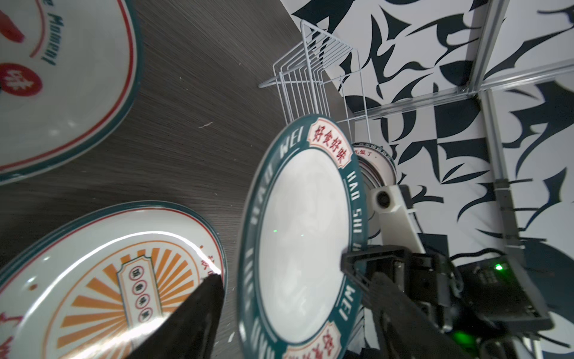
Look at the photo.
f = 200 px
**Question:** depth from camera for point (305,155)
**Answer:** Approx. 15 centimeters

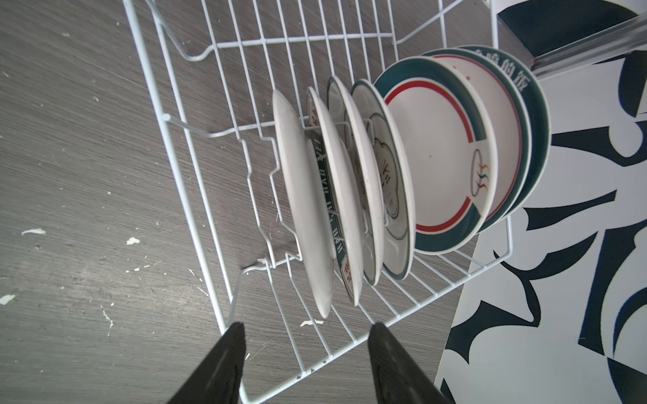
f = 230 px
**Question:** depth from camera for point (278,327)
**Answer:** Approx. 30 centimeters

